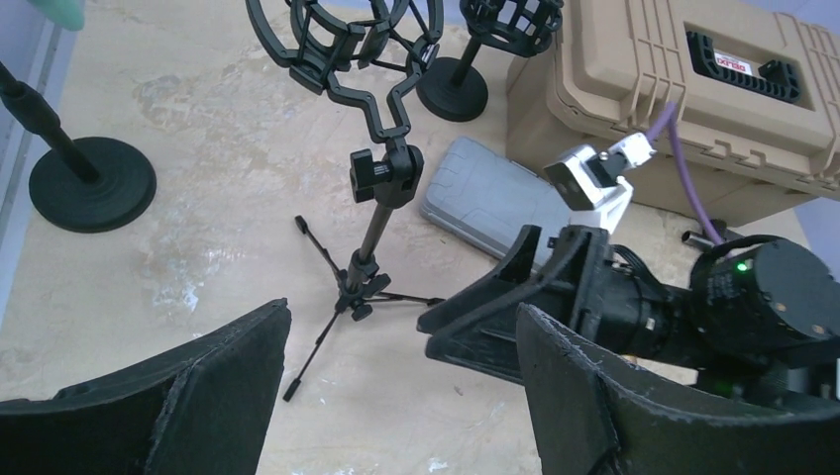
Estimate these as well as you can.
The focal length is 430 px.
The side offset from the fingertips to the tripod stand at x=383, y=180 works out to 0.5 inches to the left.
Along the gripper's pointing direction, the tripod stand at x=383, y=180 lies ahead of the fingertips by 3.0 inches.
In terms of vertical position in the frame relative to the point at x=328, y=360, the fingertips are further up.
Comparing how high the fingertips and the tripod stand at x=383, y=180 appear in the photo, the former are lower.
